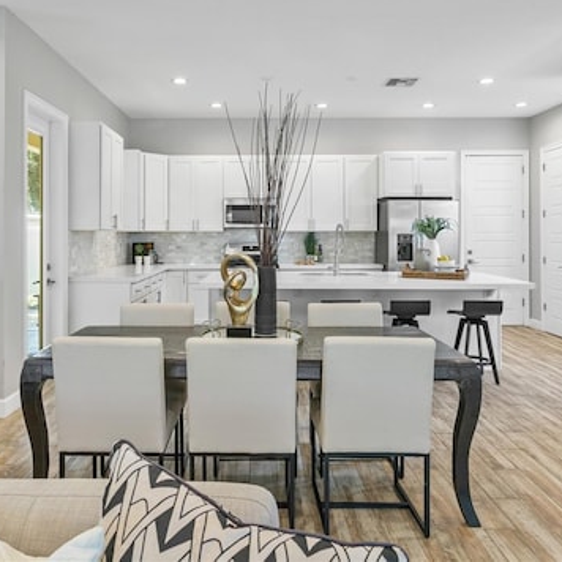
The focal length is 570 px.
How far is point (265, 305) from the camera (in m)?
2.744
